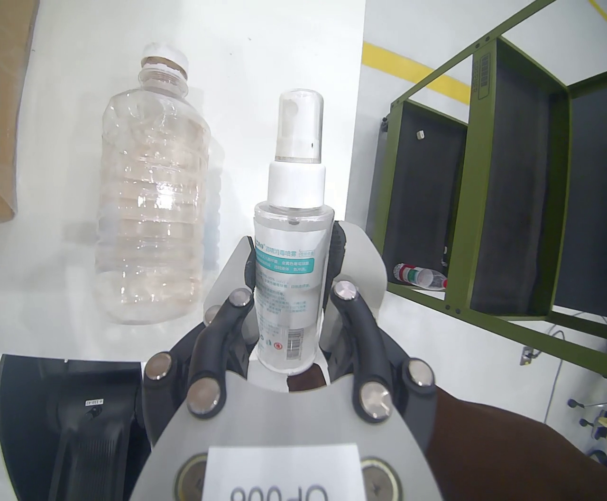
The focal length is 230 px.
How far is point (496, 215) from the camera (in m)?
0.519
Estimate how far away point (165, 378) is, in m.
0.065
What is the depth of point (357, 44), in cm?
21.9
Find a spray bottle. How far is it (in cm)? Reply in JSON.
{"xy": [295, 204], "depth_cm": 9.9}
